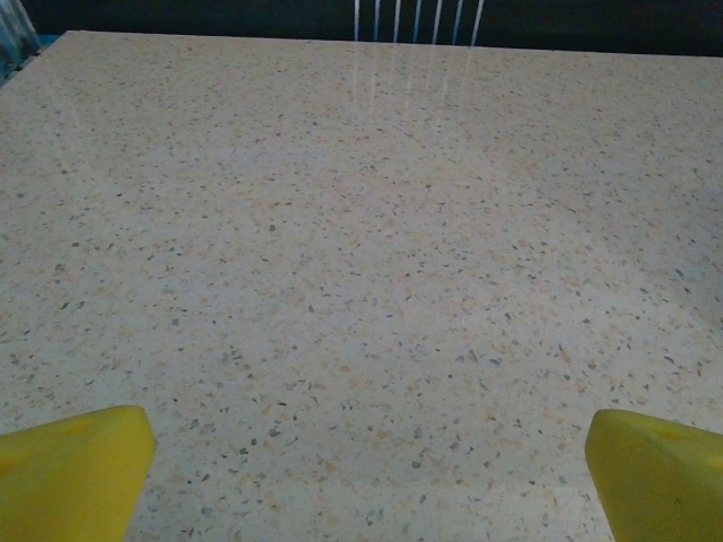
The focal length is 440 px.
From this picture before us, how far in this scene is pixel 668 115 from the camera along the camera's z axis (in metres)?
0.33

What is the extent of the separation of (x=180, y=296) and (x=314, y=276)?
63mm

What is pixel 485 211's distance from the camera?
0.25 metres

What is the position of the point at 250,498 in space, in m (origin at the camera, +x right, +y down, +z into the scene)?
(-0.038, 0.078, 0.149)

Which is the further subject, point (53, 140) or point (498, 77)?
point (498, 77)

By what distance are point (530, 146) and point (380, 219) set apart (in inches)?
5.05

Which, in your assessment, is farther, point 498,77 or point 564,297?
point 498,77

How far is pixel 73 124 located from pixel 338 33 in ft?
0.80

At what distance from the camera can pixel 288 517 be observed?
0.477ft

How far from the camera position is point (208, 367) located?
18.1 centimetres

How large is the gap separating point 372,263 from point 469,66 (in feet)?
0.80

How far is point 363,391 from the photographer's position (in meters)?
0.18

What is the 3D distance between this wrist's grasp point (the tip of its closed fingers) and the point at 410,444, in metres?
0.08

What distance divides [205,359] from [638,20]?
47.3cm

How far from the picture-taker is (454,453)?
16.1cm

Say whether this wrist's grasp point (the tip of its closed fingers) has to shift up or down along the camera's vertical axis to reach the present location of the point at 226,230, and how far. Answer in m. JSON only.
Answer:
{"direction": "up", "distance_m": 0.055}

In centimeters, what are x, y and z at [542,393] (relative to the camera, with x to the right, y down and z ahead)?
(7.3, 5.0, 17.7)

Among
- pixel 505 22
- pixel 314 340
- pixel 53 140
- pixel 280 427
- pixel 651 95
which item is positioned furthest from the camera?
pixel 505 22

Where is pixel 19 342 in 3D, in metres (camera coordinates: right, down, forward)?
(-0.146, 0.031, 0.185)

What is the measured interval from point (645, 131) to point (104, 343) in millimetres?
361

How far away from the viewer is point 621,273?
221 millimetres

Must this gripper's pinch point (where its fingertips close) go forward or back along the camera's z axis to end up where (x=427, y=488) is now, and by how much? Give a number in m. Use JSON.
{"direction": "forward", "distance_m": 0.059}

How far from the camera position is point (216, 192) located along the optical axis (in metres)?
0.25

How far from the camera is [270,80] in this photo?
1.126 ft

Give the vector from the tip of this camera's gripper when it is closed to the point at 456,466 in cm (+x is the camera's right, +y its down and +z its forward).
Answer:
(3.3, 3.7, 6.5)

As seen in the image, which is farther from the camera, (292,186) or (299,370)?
(292,186)

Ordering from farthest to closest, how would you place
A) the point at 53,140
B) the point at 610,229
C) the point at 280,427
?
the point at 53,140
the point at 610,229
the point at 280,427
